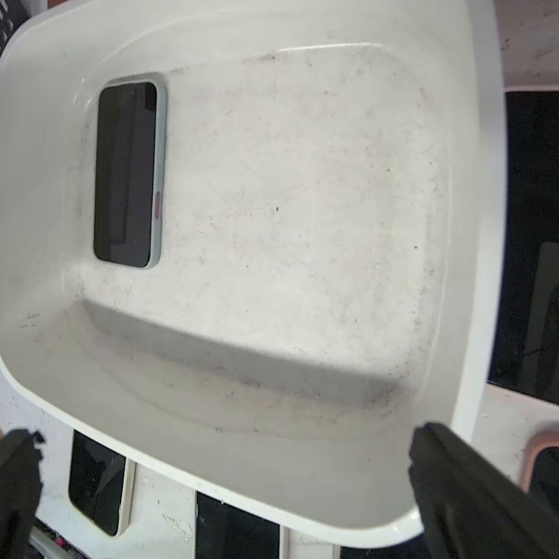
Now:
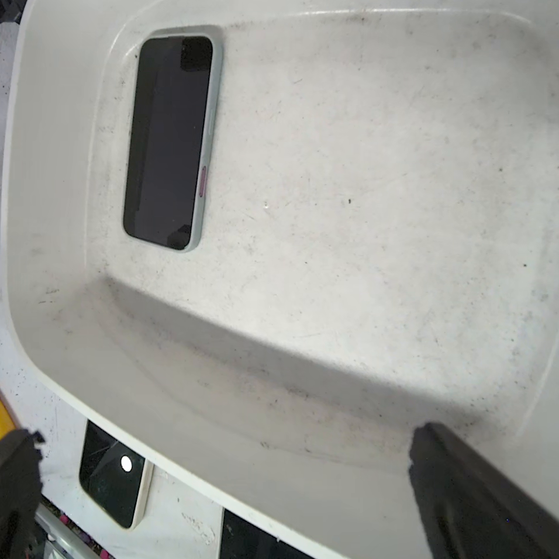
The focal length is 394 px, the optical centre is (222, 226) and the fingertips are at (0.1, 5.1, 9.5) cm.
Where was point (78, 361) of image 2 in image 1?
[57, 376]
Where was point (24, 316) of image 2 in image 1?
[6, 339]
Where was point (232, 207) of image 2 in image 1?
[184, 225]
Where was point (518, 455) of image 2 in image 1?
[420, 409]
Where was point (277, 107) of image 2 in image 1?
[213, 136]
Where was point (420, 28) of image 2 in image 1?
[317, 61]
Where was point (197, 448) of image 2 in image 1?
[165, 437]
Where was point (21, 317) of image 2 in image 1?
[4, 340]
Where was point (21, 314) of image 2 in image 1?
[3, 338]
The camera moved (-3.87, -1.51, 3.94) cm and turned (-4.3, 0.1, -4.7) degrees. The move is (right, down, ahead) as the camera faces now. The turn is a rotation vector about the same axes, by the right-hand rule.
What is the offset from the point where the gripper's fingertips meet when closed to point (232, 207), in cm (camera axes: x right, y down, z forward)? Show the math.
Match in image 1: (184, 225)
Lens distortion: small
With the camera's turn undone = (184, 225) rotated by (4.3, -0.1, 4.7) degrees = (185, 192)
Disparity in x = 185 − 232 = -47 px
Pixels from centre = 185 − 222 = -37 px
Depth = (focal length × move right − pixels from centre × move ahead) ÷ disparity = (394 × (-3.87) − (-37) × 3.94) ÷ (-47) = (-1524.78 − (-145.78)) ÷ (-47) = -1379 ÷ (-47) = 29.3 cm
Right of the camera = (x − centre x) × depth ÷ focal length = (232 − 222) × 29.3 ÷ 394 = 0.7 cm
Down from the camera = (y − centre y) × depth ÷ focal length = (207 − 226) × 29.3 ÷ 394 = -1.4 cm
From the fingertips = (right, down, depth) − fingertips = (0.7, -1.4, 29.3) − (0.1, 5.1, 9.5) = (0.6, -6.5, 19.8) cm
Is that point where the fingertips would close? no
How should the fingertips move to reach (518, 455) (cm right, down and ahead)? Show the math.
Match in image 1: (420, 409)
Lens distortion: small
With the camera's turn undone = (420, 409) rotated by (4.3, -0.1, 4.7) degrees = (399, 389)
Disparity in x = 399 − 518 = -119 px
Pixels from centre = 399 − 222 = 177 px
Depth = (focal length × move right − pixels from centre × move ahead) ÷ disparity = (394 × (-3.87) − 177 × 3.94) ÷ (-119) = (-1524.78 − 697.38) ÷ (-119) = -2222.16 ÷ (-119) = 18.7 cm
Right of the camera ≈ 14.1 cm
Down from the camera ≈ 10.2 cm
From the fingertips = (right, down, depth) − fingertips = (14.1, 10.2, 18.7) − (0.1, 5.1, 9.5) = (14.0, 5.1, 9.2) cm
Is that point where the fingertips would close? no
